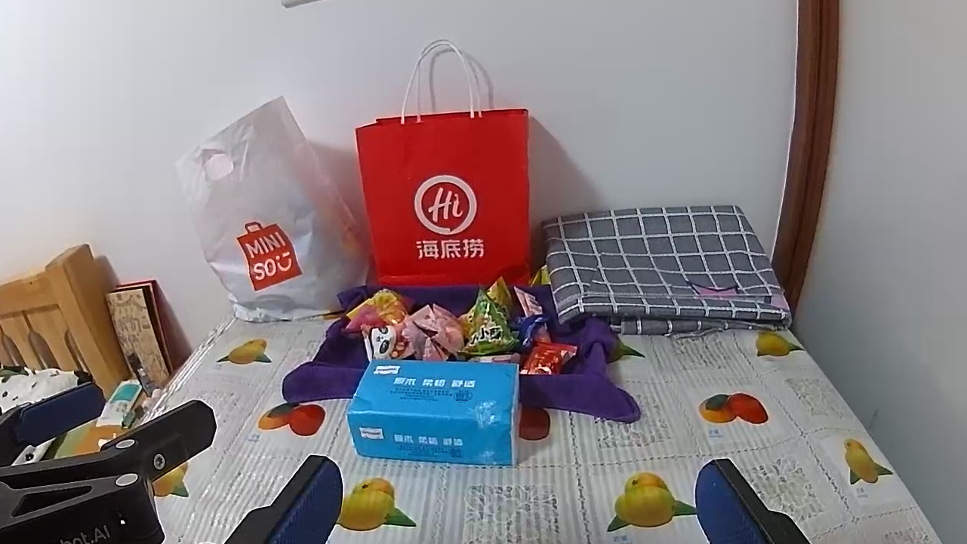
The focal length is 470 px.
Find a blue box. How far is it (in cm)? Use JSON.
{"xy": [411, 410], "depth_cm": 39.9}
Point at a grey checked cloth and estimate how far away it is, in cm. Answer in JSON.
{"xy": [654, 271], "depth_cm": 64.3}
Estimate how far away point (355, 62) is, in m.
0.58
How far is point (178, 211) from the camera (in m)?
0.69
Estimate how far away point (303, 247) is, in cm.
58.9
